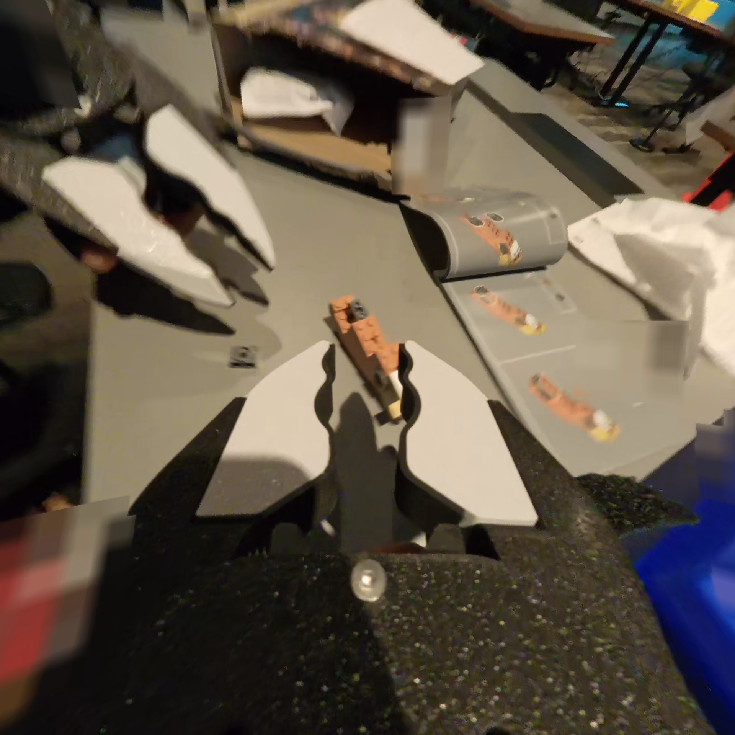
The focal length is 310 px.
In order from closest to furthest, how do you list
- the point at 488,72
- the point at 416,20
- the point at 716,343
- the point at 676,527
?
the point at 676,527
the point at 716,343
the point at 416,20
the point at 488,72

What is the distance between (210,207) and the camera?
0.172 m

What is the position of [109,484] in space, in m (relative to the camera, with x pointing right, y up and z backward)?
(-0.131, -0.059, -0.156)

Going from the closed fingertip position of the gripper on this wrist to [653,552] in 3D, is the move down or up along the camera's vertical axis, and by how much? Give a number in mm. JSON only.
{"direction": "down", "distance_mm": 118}

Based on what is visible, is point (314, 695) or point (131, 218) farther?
point (131, 218)

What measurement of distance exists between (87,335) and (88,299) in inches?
6.45

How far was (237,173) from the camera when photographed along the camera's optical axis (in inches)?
7.04

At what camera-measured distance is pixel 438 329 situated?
9.89 inches

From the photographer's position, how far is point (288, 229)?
0.283 meters

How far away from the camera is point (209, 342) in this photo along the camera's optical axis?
0.684 feet

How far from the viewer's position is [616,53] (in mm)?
4426

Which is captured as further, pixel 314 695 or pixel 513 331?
pixel 513 331

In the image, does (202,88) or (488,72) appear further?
(488,72)

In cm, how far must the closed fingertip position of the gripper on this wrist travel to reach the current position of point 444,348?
11.6

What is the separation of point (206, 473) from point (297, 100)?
43.2cm

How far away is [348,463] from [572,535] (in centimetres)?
13.5

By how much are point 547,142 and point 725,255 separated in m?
0.341

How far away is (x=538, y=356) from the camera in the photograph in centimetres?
25.1

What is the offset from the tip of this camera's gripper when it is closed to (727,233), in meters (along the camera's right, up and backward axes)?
(0.356, 0.123, -0.161)

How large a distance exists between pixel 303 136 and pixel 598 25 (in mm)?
5183

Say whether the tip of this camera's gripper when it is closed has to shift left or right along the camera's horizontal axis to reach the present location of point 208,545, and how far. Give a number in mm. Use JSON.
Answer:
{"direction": "left", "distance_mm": 29}

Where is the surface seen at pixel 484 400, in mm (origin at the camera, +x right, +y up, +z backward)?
(36, -10, -94)

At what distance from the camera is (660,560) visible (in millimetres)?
168

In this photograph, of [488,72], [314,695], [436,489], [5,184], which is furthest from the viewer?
[488,72]

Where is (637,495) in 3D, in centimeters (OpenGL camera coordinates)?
(10.0, -4.7, -11.4)

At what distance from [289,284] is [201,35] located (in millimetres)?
548

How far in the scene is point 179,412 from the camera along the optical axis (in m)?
0.181
